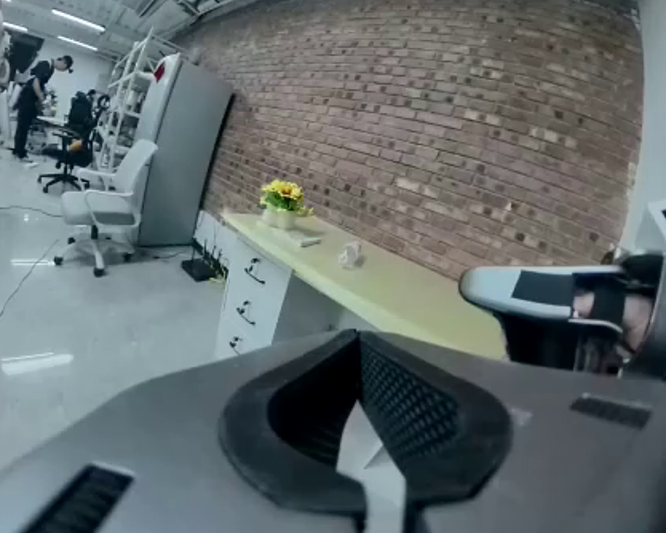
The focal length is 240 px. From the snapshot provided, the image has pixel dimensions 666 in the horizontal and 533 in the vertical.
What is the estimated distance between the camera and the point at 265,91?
1.489 metres

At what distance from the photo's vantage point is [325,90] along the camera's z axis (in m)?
1.226

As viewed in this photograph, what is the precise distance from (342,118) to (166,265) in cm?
164.1

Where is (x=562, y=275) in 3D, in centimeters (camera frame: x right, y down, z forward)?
(13.2, 1.2, 10.7)

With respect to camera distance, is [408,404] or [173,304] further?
[173,304]

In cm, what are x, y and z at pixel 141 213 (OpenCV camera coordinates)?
(-149.0, -34.1, 158.7)

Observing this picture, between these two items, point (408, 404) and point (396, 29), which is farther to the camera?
point (396, 29)

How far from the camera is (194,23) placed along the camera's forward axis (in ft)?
6.738

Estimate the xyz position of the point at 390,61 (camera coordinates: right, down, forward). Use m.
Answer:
(0.304, -1.103, 0.982)

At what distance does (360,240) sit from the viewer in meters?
1.221

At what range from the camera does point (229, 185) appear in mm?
1804

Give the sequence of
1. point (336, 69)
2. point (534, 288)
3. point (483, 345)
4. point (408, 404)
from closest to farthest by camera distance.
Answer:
point (408, 404)
point (534, 288)
point (483, 345)
point (336, 69)

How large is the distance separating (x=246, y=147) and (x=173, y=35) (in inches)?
145.41

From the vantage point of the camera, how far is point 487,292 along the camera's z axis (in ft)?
0.466

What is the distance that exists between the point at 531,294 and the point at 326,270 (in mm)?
599

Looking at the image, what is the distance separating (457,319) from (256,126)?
178.1 centimetres

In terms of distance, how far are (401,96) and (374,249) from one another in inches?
31.79

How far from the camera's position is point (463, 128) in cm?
87.8

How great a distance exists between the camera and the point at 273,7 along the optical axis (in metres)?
1.364

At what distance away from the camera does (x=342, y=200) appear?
4.183 feet

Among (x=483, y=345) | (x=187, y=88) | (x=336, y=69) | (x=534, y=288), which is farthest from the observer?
(x=187, y=88)

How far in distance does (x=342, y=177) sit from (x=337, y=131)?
282 millimetres
